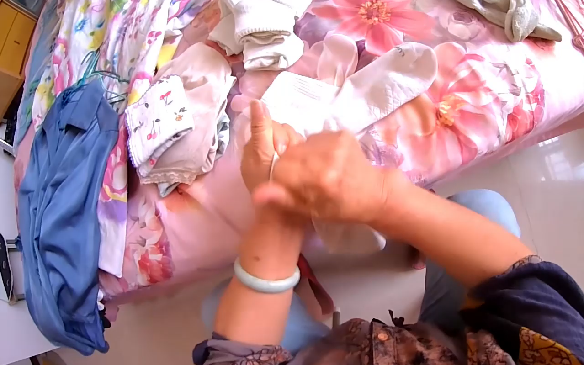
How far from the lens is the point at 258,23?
35.0 cm

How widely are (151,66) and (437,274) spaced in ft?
1.881

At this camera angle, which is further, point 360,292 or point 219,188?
point 360,292

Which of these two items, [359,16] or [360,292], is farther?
[360,292]

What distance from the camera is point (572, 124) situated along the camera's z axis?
0.458 metres

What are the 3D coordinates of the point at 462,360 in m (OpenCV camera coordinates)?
(0.148, 0.163, 0.180)

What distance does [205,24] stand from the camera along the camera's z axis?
0.445 m

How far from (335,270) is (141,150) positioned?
659mm

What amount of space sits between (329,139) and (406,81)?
0.149 meters

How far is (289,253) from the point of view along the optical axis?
303 mm

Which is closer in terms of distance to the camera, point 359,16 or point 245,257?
point 245,257

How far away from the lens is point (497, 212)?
0.291 metres

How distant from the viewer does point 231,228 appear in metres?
0.367

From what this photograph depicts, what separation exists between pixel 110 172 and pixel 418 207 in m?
0.451

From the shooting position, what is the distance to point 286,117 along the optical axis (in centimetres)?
36.3

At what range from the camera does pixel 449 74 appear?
30.3cm

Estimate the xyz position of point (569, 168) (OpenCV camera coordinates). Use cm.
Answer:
(250.6, -13.6, 161.6)

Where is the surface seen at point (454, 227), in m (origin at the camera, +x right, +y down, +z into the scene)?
(0.161, 0.045, 0.245)

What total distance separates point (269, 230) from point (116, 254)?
31.8 cm

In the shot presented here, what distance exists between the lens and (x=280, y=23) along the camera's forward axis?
0.358 metres

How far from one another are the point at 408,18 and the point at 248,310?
0.453 meters
